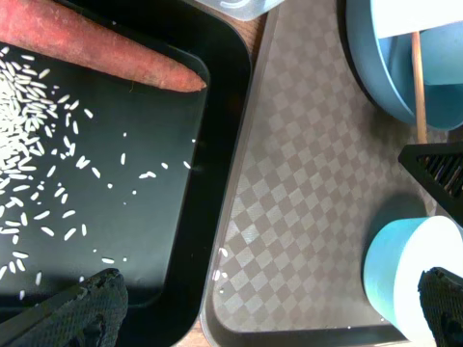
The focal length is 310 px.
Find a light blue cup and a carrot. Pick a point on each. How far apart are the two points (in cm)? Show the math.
Light blue cup: at (418, 245), depth ≈ 27.5 cm
Carrot: at (39, 25), depth ≈ 14.1 cm
Difference in the image plane ≈ 26.9 cm
Depth difference = 27.5 - 14.1 = 13.4 cm
Straight-line distance = sqrt(difference in the image plane^2 + depth difference^2) = sqrt(26.9^2 + 13.4^2) = 30.1 cm
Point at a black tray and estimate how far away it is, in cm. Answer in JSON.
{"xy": [176, 117], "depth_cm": 19.8}
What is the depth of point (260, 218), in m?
0.238
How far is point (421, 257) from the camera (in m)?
0.278
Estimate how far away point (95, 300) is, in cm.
8.0
